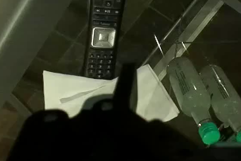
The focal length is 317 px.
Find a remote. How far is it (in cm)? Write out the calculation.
Position in the image: (105, 23)
Edges: (88, 22), (121, 25)
Size in pixels = sqrt((121 - 88)^2 + (25 - 22)^2) = 33 px
True size: about 4.6 cm
Distance = focal length * true size / size in pixels = 317 * 4.6 / 33 = 44.2 cm
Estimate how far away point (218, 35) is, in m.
0.56
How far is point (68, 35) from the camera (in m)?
0.49
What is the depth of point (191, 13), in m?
0.53
